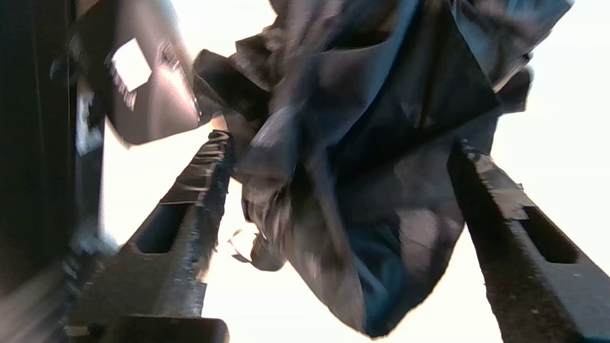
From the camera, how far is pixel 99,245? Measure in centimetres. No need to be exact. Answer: 44
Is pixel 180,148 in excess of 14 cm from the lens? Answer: Yes
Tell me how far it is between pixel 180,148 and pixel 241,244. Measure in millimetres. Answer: 106
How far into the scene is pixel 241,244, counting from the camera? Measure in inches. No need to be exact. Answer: 13
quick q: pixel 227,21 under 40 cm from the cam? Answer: Yes
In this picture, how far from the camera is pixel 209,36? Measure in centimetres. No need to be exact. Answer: 25
